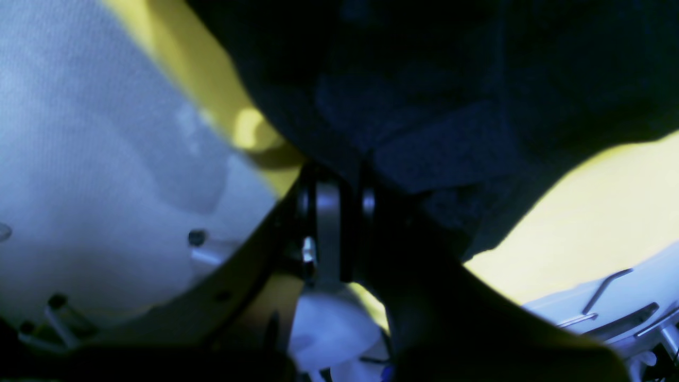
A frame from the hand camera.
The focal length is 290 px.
Pixel (x=185, y=17) sits 7.9 centimeters from the camera.
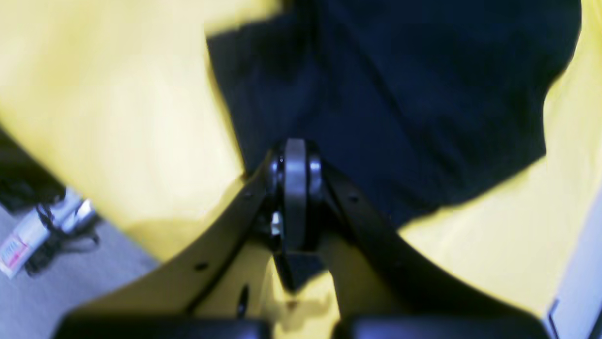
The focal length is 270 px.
Pixel (x=141, y=11) sits 13.9 centimeters from the camera.
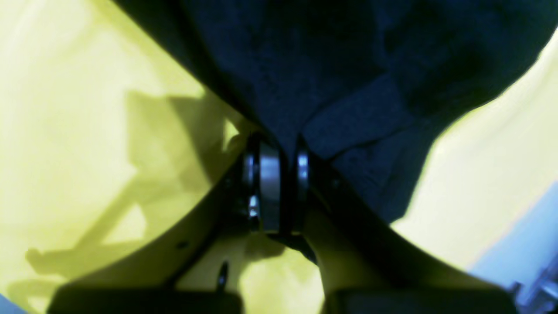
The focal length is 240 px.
Pixel (x=25, y=79) sits 7.6 centimeters from the camera.
